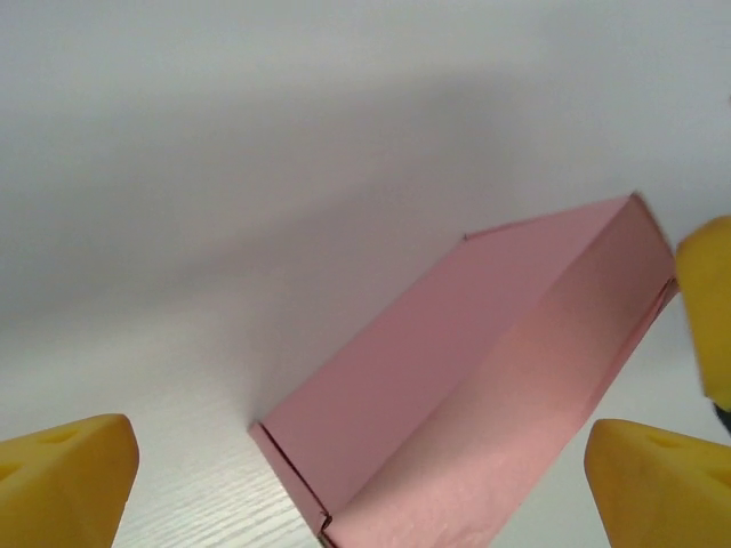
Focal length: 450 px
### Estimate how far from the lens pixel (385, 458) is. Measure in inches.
4.7in

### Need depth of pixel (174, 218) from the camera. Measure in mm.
191mm

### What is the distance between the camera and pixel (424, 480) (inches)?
4.8in

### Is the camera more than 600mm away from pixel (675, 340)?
No

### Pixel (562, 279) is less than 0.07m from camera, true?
No

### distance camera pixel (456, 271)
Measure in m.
0.214m

